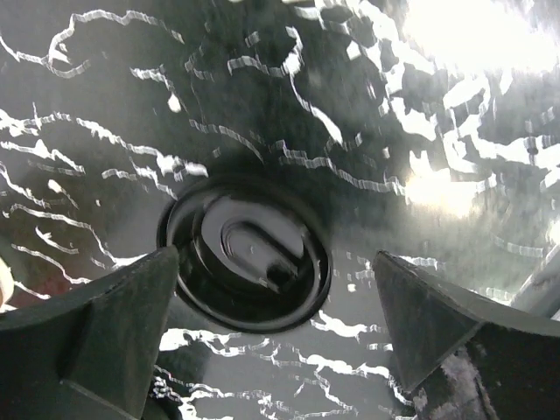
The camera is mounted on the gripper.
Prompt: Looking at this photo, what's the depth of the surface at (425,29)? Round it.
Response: Approx. 13 cm.

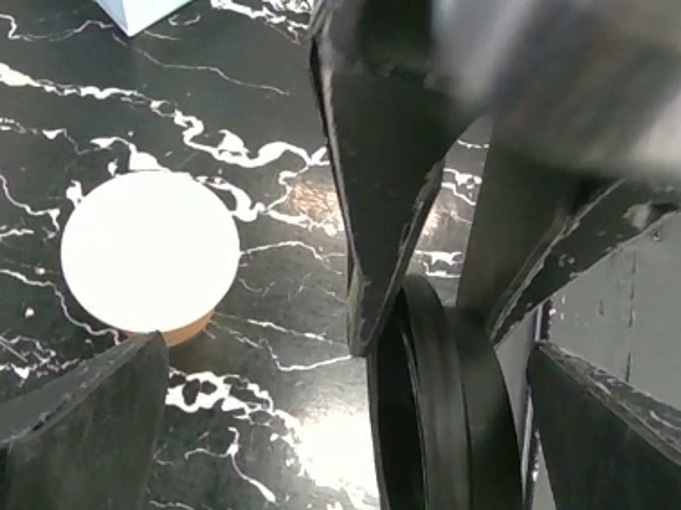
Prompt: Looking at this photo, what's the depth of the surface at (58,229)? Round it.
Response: Approx. 45 cm.

